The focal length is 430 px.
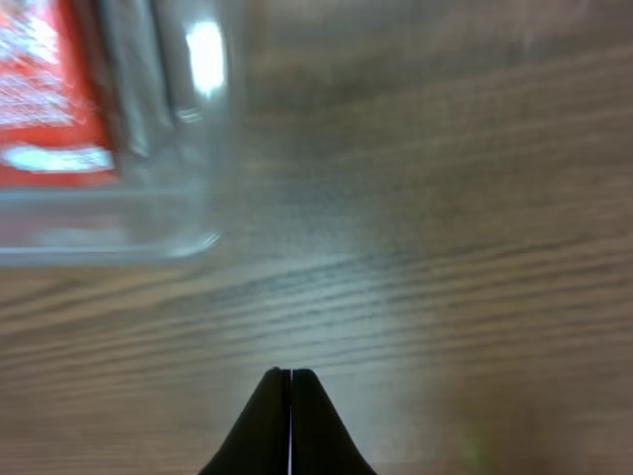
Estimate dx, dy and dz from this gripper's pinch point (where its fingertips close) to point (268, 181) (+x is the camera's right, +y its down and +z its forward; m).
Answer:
(-0.015, -0.060, 0.101)

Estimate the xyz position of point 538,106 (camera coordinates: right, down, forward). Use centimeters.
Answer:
(9.1, -5.4, 18.3)

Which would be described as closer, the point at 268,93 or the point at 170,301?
the point at 268,93

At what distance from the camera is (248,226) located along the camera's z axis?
0.675 ft

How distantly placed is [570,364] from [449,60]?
0.591ft

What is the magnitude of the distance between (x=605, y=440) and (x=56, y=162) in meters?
0.345

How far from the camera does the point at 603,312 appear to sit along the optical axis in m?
0.230

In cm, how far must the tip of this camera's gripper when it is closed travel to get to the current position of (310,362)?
15.4

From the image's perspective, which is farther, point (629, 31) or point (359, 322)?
point (359, 322)

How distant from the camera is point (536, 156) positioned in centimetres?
19.2

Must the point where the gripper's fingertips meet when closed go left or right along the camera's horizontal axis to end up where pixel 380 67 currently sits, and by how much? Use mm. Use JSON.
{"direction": "right", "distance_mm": 33}

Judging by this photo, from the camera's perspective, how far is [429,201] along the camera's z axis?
201 mm

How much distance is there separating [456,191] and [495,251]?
1.50 inches

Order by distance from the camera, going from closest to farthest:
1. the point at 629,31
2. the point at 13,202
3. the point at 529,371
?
1. the point at 629,31
2. the point at 13,202
3. the point at 529,371

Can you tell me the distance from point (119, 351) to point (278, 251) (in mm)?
116

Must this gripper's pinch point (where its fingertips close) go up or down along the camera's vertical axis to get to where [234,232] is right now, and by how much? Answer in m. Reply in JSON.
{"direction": "up", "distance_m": 0.037}

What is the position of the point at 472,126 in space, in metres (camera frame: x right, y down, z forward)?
(0.066, -0.047, 0.186)

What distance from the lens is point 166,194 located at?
19.8cm

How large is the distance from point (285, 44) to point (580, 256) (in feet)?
0.558

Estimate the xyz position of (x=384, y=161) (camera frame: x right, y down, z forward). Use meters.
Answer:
(0.030, -0.034, 0.193)

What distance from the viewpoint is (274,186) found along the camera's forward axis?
0.197 meters

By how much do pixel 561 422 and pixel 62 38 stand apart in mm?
327

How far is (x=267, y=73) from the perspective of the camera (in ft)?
0.574

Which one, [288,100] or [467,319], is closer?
[288,100]

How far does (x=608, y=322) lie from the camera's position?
0.233 meters

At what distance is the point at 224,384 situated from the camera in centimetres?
25.2

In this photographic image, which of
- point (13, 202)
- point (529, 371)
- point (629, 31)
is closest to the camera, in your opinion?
point (629, 31)
